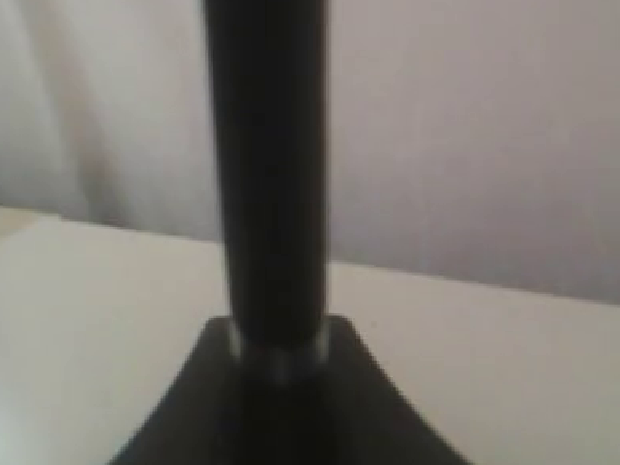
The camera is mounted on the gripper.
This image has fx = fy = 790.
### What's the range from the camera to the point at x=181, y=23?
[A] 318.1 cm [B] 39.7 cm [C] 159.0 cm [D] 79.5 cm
D

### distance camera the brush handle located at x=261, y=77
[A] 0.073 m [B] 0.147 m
A

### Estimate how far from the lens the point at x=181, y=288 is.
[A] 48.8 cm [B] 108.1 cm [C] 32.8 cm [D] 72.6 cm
D

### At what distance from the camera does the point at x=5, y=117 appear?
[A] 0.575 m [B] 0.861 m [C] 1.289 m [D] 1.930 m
C

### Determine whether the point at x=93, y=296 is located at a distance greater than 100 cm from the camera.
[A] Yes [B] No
B

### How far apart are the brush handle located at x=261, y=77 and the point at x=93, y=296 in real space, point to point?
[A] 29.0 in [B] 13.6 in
A

